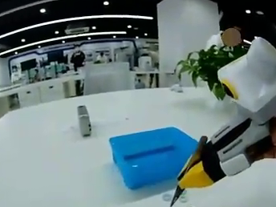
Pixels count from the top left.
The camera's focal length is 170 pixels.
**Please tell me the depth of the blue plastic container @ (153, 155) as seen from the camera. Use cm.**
Approximately 37.6 cm

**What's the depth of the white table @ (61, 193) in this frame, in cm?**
Approximately 25.3 cm

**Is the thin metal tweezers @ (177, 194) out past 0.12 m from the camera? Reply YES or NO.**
YES

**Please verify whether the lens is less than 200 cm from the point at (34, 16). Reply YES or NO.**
NO

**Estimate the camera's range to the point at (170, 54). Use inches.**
Approximately 141.8 in

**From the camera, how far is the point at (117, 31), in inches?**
Approximately 209.3 in

